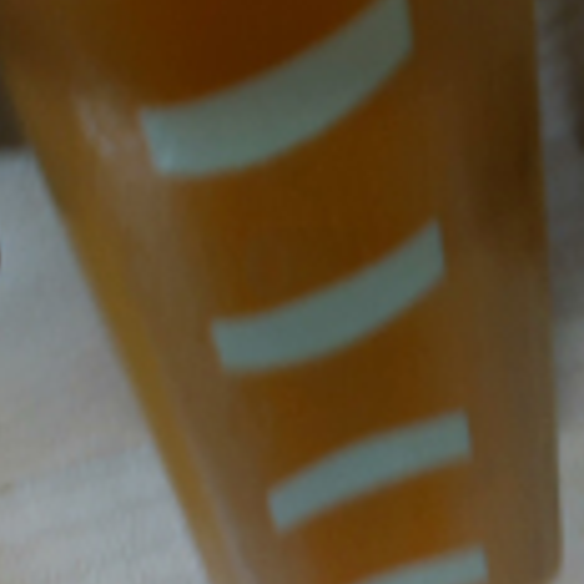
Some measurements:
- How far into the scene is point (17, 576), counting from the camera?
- roughly 0.106 meters
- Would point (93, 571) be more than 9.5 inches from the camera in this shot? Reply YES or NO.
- NO
